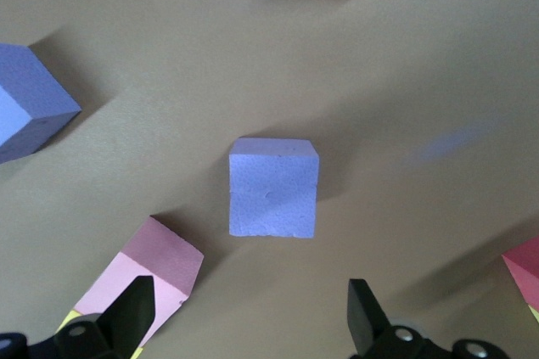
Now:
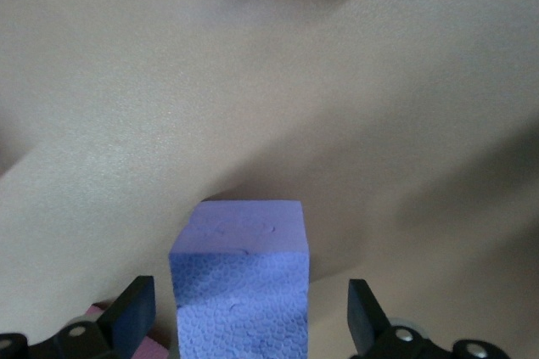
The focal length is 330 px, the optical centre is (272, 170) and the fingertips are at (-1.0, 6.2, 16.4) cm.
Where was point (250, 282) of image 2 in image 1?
[280, 176]
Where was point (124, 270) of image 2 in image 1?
[176, 189]
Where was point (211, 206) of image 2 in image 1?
[248, 140]
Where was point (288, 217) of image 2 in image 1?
[302, 145]
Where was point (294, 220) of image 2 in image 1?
[306, 146]
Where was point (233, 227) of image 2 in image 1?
[267, 147]
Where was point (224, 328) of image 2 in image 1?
[261, 209]
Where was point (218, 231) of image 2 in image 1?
[257, 148]
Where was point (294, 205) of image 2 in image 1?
[306, 141]
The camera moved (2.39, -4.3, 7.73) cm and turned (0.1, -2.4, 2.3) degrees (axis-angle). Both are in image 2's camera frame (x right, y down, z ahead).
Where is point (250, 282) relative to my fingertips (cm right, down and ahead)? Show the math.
Same point in image 1: (280, 176)
Lens distortion: small
Without the rotation = (280, 176) rotated by (-0.1, 2.4, -2.3) degrees = (294, 176)
Shift in y = 176 - 282 = -106 px
Pixels from centre = 176 - 170 = 6 px
Depth = (focal length * move down - pixels from centre * move ahead) / shift = (330 * (-4.3) - 6 * 7.73) / (-106) = (-1419 - 46.38) / (-106) = -1465.38 / (-106) = 13.8 cm
Right of the camera = (x - centre x) * depth / focal length = (250 - 272) * 13.8 / 330 = -0.9 cm
Down from the camera = (y - centre y) * depth / focal length = (282 - 170) * 13.8 / 330 = 4.7 cm
Offset = (right, down, depth) - fingertips = (-0.9, 4.7, 13.8) - (-1.0, 6.2, 16.4) = (0.1, -1.5, -2.6) cm
Is that point where the fingertips would close? maybe
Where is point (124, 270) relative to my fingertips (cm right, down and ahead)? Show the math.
Same point in image 1: (176, 189)
Lens distortion: small
Without the rotation = (176, 189) rotated by (-0.1, 2.4, -2.3) degrees = (192, 193)
Shift in y = 193 - 270 = -77 px
Pixels from centre = 193 - 170 = 23 px
Depth = (focal length * move down - pixels from centre * move ahead) / shift = (330 * (-4.3) - 23 * 7.73) / (-77) = (-1419 - 177.79) / (-77) = -1596.79 / (-77) = 20.7 cm
Right of the camera = (x - centre x) * depth / focal length = (124 - 272) * 20.7 / 330 = -9.3 cm
Down from the camera = (y - centre y) * depth / focal length = (270 - 170) * 20.7 / 330 = 6.3 cm
Offset = (right, down, depth) - fingertips = (-9.3, 6.3, 20.7) - (-1.0, 6.2, 16.4) = (-8.3, 0.1, 4.3) cm
Is that point where the fingertips would close? no
